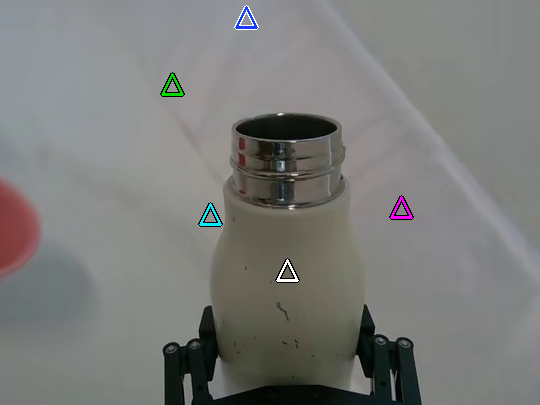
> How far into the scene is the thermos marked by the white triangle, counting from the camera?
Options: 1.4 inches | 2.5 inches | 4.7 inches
4.7 inches
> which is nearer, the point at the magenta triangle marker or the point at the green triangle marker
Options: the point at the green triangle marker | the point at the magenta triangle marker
the point at the magenta triangle marker
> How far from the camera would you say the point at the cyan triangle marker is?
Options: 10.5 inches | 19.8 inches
19.8 inches
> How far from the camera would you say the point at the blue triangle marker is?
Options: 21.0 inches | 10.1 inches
21.0 inches
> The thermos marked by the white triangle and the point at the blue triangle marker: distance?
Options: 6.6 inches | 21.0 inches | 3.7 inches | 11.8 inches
21.0 inches
